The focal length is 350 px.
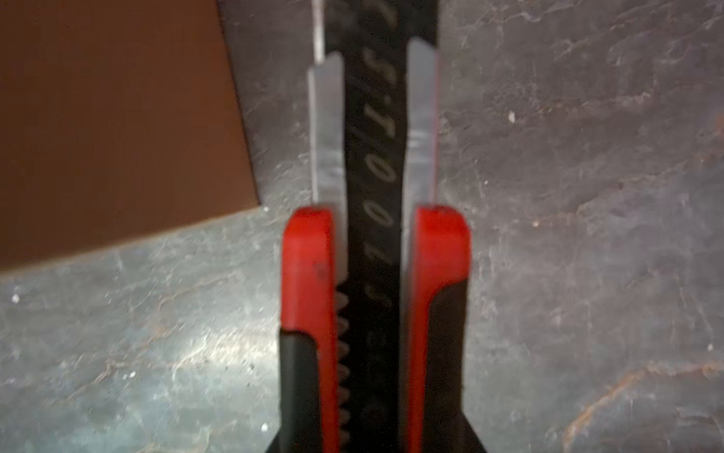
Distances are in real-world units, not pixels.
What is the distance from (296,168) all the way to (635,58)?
0.21 metres

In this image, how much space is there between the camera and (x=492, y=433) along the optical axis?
244 mm

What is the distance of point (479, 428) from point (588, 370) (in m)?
0.08

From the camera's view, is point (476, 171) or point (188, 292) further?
point (188, 292)

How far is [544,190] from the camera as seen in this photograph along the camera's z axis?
0.727 ft

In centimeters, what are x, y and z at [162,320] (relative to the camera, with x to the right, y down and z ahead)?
(-13.9, 6.1, 24.9)

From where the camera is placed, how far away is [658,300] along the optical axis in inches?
8.89

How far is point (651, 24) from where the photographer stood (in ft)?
0.68

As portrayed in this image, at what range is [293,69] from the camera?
0.22m

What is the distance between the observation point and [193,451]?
0.855 ft

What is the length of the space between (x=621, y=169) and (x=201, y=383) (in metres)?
0.31

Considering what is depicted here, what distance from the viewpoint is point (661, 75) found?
209 mm

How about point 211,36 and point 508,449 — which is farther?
point 508,449

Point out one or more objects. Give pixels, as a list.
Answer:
- red-and-black utility knife [370,278]

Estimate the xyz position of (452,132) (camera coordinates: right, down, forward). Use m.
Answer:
(0.057, -0.055, 0.221)

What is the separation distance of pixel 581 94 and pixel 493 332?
15.1 cm

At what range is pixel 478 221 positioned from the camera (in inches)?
8.92
